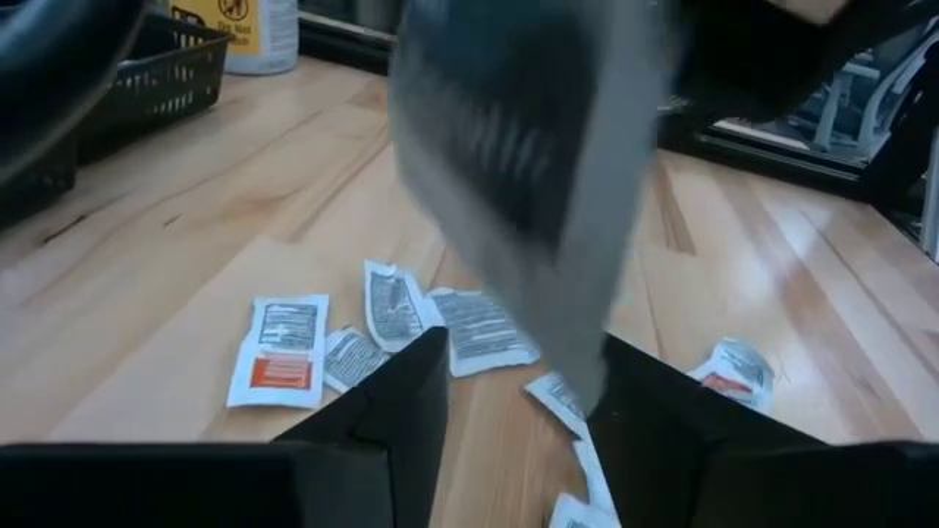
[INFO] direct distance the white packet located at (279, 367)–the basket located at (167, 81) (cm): 23.1
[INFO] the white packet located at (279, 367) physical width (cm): 3.3
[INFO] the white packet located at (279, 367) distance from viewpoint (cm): 18.7
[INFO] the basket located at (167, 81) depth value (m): 0.303
